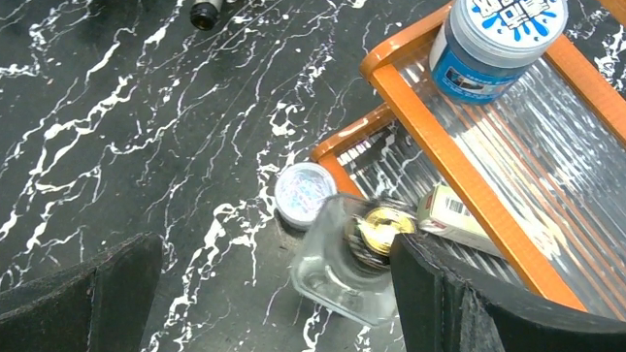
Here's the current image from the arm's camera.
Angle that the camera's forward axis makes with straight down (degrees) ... 17
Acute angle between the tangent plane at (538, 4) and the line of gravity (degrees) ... 88
